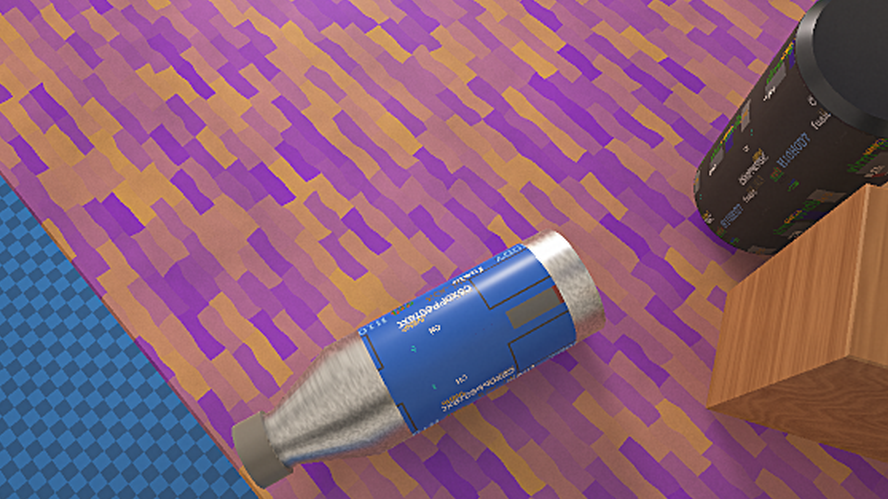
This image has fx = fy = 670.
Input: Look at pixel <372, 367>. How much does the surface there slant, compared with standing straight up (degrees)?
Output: 84 degrees.
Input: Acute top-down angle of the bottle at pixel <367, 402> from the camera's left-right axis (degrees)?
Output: 29 degrees.
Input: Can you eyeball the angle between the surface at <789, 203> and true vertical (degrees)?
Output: 0 degrees.
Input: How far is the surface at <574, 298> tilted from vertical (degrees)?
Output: 61 degrees.
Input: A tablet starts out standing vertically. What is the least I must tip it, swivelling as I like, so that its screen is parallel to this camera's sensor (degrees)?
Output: 70 degrees.
